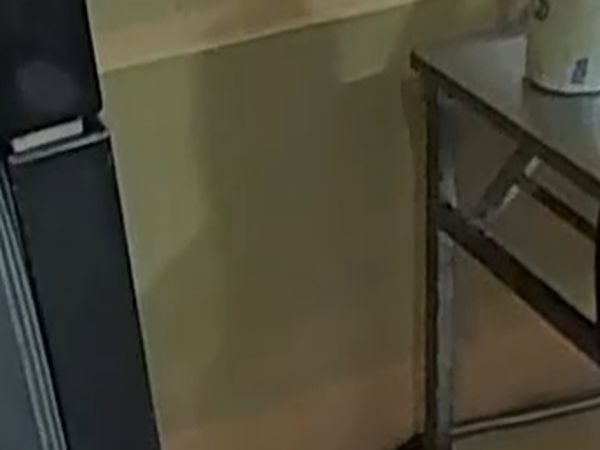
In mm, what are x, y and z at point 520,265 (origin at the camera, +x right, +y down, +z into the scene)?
(271, 51, 1496)

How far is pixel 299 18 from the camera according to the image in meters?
1.437

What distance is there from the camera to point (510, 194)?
4.843 feet

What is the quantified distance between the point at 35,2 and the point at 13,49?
0.029m

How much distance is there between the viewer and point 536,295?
1.471 metres

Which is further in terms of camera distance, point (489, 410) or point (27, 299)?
point (489, 410)

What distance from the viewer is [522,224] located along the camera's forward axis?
1.473 m

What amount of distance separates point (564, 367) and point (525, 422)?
0.111 m

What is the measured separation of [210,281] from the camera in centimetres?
181.6

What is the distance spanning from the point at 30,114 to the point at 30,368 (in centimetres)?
18.1

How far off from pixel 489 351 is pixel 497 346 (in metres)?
0.018

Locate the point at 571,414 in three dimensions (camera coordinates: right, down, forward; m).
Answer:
(0.443, 0.311, 1.996)

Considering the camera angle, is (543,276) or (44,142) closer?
(44,142)

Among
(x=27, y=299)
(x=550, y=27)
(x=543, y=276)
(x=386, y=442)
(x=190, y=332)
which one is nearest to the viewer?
(x=27, y=299)

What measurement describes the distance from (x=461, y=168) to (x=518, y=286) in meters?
0.163

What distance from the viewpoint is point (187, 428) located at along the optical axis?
6.249ft

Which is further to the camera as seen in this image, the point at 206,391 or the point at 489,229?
the point at 206,391

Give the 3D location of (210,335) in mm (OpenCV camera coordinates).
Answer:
(-145, 178, 1883)

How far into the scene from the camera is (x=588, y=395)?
6.582ft

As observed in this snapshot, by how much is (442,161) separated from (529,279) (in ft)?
0.595

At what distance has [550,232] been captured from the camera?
4.791 feet

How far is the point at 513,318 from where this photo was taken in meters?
1.926

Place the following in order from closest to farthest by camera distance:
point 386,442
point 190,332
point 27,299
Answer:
point 27,299 < point 190,332 < point 386,442
